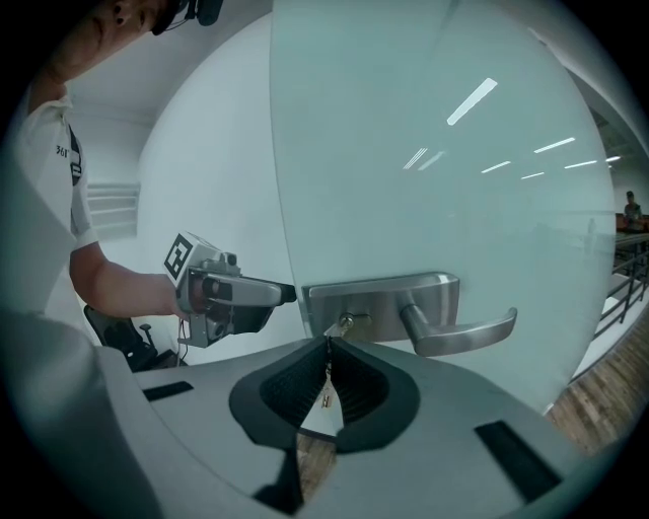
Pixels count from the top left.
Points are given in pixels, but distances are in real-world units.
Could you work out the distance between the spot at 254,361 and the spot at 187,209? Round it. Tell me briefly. Approximately 36cm.
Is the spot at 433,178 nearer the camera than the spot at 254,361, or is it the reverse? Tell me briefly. The spot at 254,361 is closest.
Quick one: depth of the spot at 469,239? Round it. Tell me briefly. Roughly 14cm from the viewpoint.
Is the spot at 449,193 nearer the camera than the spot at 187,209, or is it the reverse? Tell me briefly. The spot at 449,193, by the look of it.
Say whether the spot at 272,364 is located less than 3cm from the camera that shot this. no
